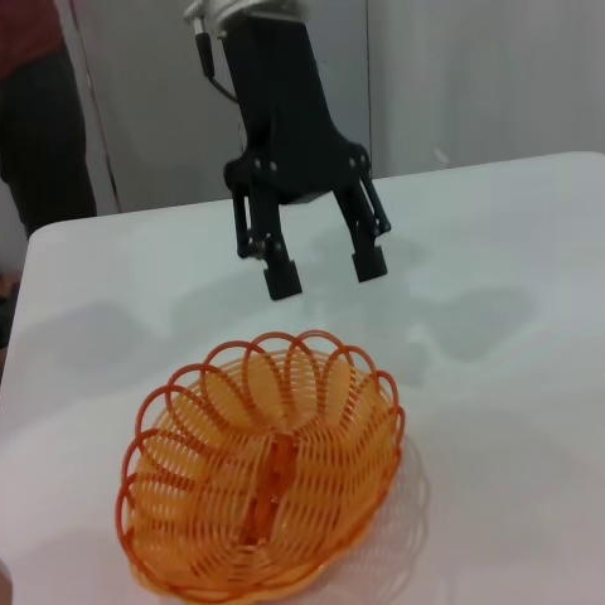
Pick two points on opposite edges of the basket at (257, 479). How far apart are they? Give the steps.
Actual size ≈ 15.4 cm
Edge pixels: (122, 466), (397, 466)
Size in pixels = 397 − 122 = 275 px
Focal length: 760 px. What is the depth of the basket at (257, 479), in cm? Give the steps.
Depth = focal length × actual size ÷ size in pixels = 760 × 15.4 ÷ 275 = 42.6 cm
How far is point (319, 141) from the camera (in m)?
0.399
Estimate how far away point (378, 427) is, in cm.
42.2
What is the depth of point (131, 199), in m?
2.284
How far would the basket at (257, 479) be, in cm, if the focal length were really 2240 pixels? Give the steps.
Depth = focal length × actual size ÷ size in pixels = 2240 × 15.4 ÷ 275 = 125.4 cm
